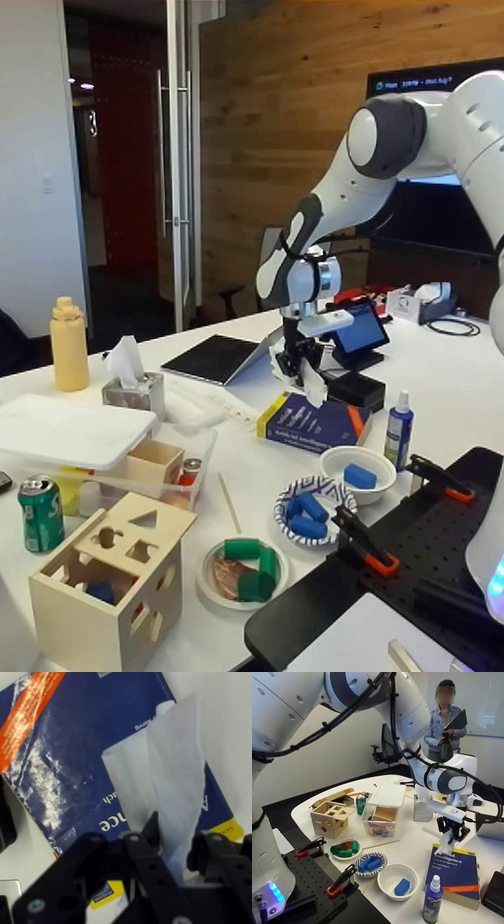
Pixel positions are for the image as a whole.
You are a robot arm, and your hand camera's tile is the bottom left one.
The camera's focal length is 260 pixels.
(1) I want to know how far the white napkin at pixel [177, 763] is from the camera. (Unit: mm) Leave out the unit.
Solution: 137
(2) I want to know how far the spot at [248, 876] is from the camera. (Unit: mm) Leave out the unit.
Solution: 91
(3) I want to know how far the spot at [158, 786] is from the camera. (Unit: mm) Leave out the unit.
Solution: 147
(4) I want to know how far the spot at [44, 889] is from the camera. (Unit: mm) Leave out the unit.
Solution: 89
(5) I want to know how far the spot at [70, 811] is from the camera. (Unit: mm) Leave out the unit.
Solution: 261
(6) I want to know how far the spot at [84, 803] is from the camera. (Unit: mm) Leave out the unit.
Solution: 259
